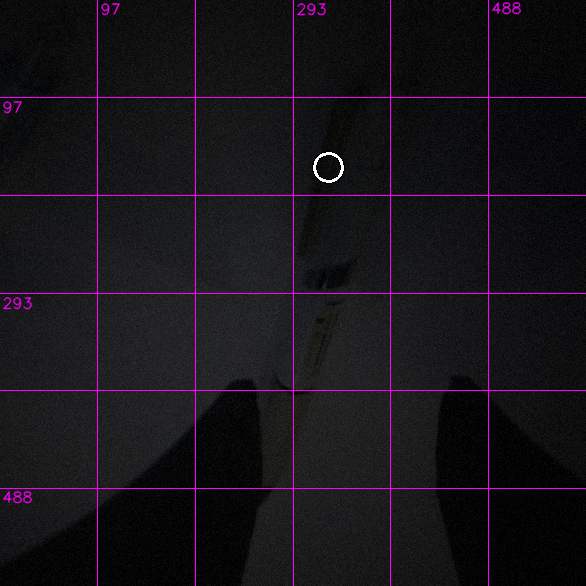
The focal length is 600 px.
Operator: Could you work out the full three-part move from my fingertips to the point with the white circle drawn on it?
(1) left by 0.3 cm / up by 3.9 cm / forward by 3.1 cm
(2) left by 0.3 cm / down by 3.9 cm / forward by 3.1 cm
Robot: 1
